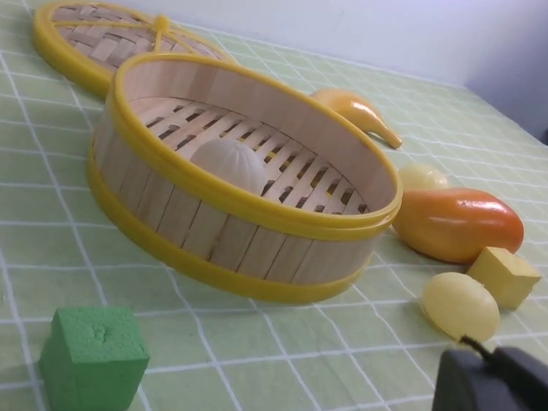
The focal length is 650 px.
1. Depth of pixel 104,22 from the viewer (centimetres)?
61.6 centimetres
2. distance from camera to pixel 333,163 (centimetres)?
55.2 centimetres
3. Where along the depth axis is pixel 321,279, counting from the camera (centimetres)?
41.6 centimetres
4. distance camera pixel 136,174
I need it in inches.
15.3 inches
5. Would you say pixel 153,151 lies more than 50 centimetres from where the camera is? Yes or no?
no
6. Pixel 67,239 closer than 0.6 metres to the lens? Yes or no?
yes
